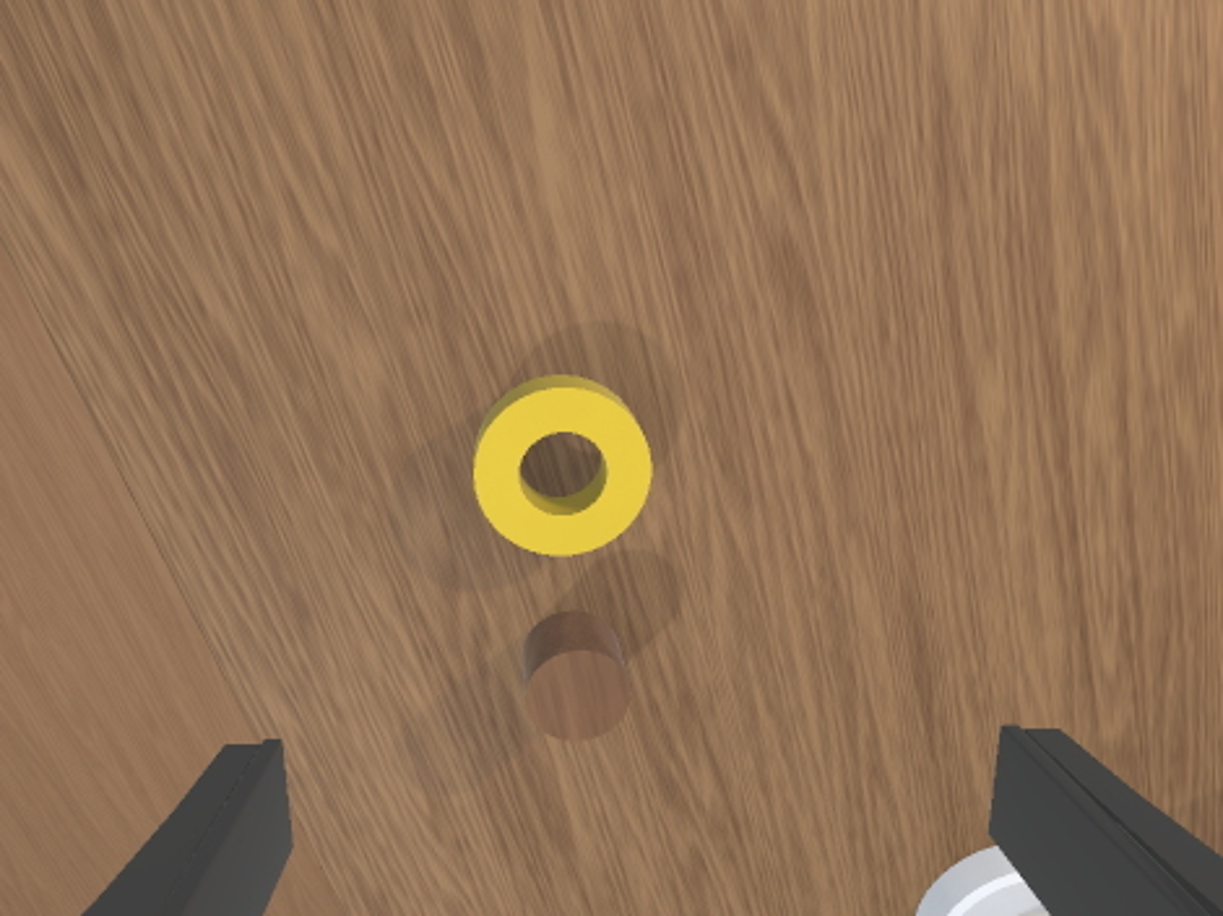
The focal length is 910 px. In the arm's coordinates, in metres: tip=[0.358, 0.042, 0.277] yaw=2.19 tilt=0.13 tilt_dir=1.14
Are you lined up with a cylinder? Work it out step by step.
Cylinder: pixel (573, 677)
Where the gripper would land: (538, 367)
Gap right in the image ≈ 0.008 m
Gap up in the image ≈ -0.113 m
Image right, in the arm's axes = (cos(yaw), sin(yaw)) = (cos(2.19), sin(2.19)) = (-0.580, 0.814)
Image up, in the arm's axes = (-sin(yaw), cos(yaw)) = (-0.814, -0.580)
Move = gap right × image right + gap up × image up = 0.008 × (-0.580, 0.814) + (-0.113) × (-0.814, -0.580) = (0.087, 0.072) m
Goal = tip + move = (0.358, 0.042) + (0.087, 0.072) = (0.445, 0.114) m
Distance to move = √(0.087² + 0.072²) = 0.113 m
Lined up (within 0.02 m)? 0.113 ≥ 0.02, so no
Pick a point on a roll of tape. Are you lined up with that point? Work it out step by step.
Roll of tape: pixel (573, 511)
Where the gripper would land: (538, 367)
Gap right in the image ≈ 0.011 m
Gap up in the image ≈ -0.051 m
Image right, in the arm's axes = (cos(yaw), sin(yaw)) = (cos(2.19), sin(2.19)) = (-0.580, 0.814)
Image up, in the arm's axes = (-sin(yaw), cos(yaw)) = (-0.814, -0.580)
Move = gap right × image right + gap up × image up = 0.011 × (-0.580, 0.814) + (-0.051) × (-0.814, -0.580) = (0.035, 0.039) m
Goal = tip + move = (0.358, 0.042) + (0.035, 0.039) = (0.393, 0.081) m
Distance to move = √(0.035² + 0.039²) = 0.052 m
Lined up (within 0.02 m)? 0.052 ≥ 0.02, so no
